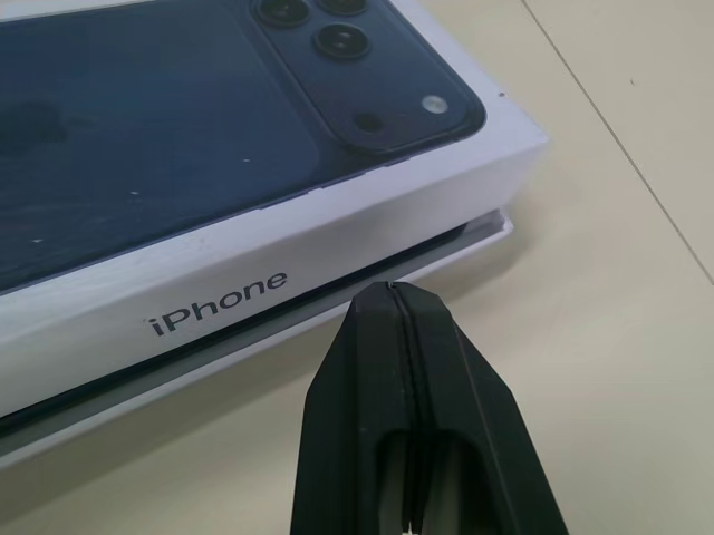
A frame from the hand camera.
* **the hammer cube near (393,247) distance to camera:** not in this picture
* **the white box near (335,227) observed depth:** 10.5 centimetres
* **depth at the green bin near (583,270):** no green bin in view
